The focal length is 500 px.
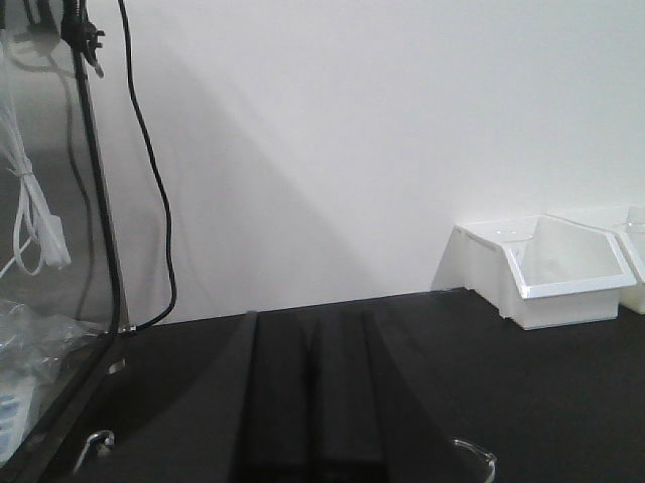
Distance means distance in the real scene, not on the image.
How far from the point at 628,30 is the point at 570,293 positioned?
0.487 meters

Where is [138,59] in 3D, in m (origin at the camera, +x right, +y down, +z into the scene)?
(-0.269, -0.250, 0.785)

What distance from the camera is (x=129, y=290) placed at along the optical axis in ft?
2.713

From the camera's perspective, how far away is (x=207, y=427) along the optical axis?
0.238 ft

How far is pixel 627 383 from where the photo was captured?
1.697 ft

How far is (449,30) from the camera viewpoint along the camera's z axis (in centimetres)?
80.7

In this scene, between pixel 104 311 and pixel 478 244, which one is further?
pixel 478 244

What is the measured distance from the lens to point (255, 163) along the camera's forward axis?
81.8cm

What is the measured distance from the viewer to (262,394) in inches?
3.35

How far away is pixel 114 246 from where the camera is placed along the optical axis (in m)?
0.675

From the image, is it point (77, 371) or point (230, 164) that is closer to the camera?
point (77, 371)

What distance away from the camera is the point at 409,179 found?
83.9 centimetres

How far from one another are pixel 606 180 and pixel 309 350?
3.040 feet

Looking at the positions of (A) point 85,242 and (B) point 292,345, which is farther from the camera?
(A) point 85,242

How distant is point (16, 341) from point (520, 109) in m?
0.788

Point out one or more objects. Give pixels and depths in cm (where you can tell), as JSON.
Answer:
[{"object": "hanging black cable", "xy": [158, 180]}, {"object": "black table", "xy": [523, 403], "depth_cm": 50.2}]

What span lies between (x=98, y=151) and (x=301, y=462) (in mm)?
659

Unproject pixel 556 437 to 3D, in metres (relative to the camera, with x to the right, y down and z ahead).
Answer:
(0.219, 0.194, 0.444)
